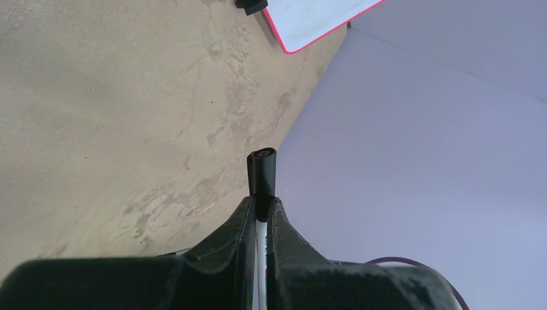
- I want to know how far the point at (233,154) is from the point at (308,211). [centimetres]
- About 31.1 centimetres, straight-line.
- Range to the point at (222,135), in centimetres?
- It's 50.1 centimetres away.
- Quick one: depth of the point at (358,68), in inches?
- Somewhere near 32.1 inches.
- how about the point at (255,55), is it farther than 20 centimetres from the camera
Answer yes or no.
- Yes.
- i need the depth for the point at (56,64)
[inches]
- The point at (56,64) sits about 8.7 inches away.
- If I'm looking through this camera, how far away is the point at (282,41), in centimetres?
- Roughly 45.0 centimetres.
